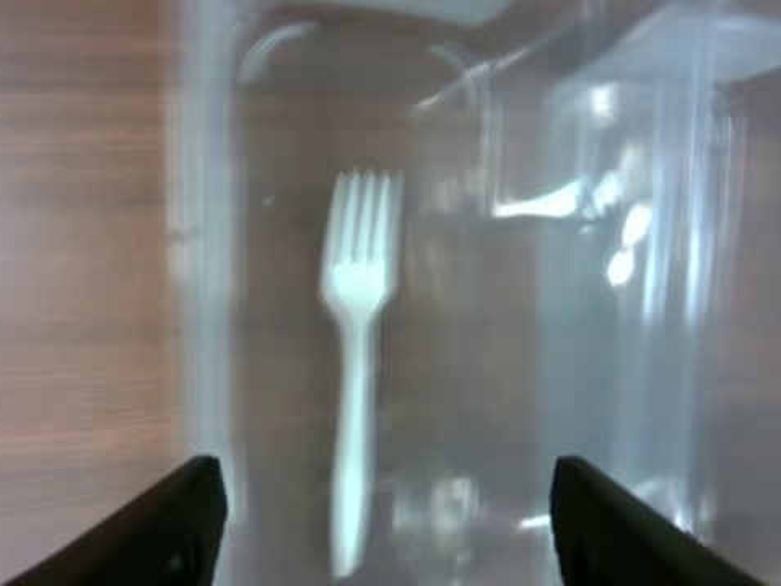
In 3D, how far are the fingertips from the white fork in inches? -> I'd put it at 5.7 inches.
